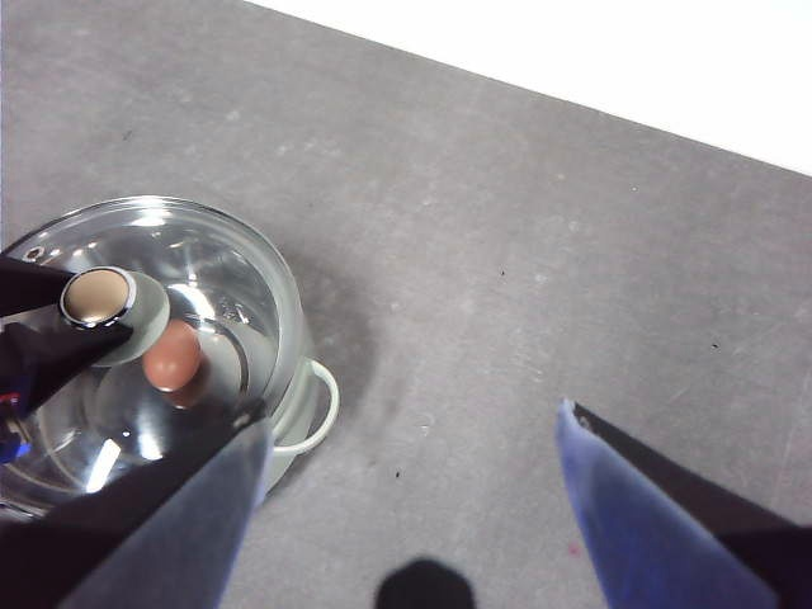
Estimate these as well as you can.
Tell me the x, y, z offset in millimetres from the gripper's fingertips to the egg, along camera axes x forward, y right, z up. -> [253, -165, -14]
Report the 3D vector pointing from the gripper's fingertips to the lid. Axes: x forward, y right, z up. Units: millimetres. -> [321, -196, 54]
